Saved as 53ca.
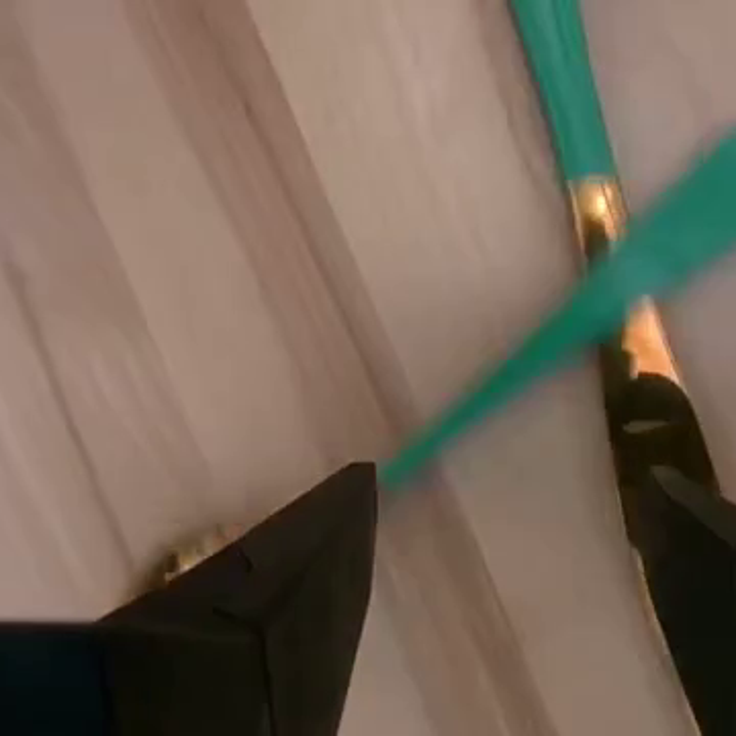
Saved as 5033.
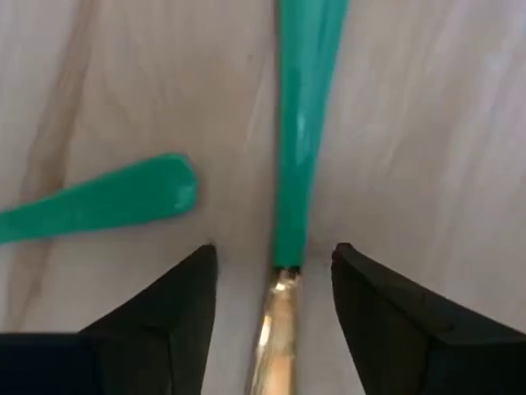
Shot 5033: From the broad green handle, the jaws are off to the right as seen in the photo.
